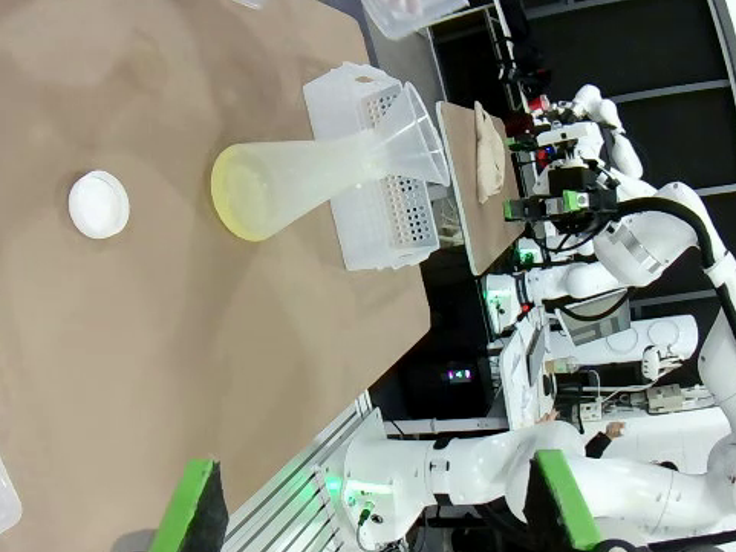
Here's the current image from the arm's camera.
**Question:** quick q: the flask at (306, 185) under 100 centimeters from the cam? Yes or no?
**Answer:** Yes.

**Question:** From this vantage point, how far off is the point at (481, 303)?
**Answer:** Around 189.7 centimeters.

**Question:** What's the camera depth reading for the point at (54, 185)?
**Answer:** Around 37.0 centimeters.

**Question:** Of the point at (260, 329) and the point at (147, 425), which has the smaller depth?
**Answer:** The point at (147, 425).

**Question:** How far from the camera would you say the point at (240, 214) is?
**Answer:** Around 57.6 centimeters.

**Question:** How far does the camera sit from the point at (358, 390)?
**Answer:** Around 73.8 centimeters.

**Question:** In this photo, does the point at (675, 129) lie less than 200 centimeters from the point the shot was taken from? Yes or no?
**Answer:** No.

